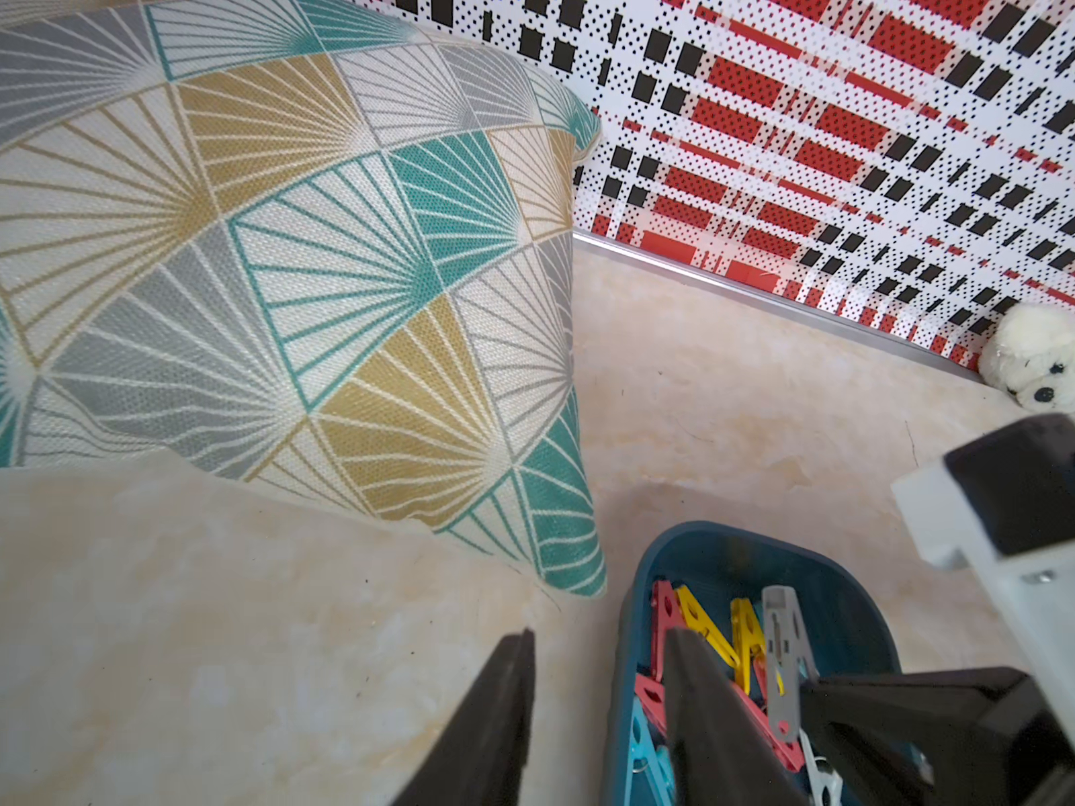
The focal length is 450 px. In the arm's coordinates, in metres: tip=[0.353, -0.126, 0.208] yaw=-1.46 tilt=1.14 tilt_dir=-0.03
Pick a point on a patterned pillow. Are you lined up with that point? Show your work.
Patterned pillow: pixel (260, 197)
Spot straight below the gripper: (486, 722)
Offset right in the image: about -0.129 m
Offset up in the image: about 0.149 m
Image right, in the arm's axes = (cos(yaw), sin(yaw)) = (cos(-1.46), sin(-1.46)) = (0.111, -0.994)
Image up, in the arm's axes = (-sin(yaw), cos(yaw)) = (0.994, 0.111)
Move = offset right * image right + offset up * image up = -0.129 * (0.111, -0.994) + 0.149 * (0.994, 0.111) = (0.134, 0.145) m
Goal = tip + move = (0.353, -0.126) + (0.134, 0.145) = (0.487, 0.019) m
Distance to move = sqrt(0.134^2 + 0.145^2) = 0.197 m
Lined up (within 0.02 m)? 0.197 >= 0.02, so no
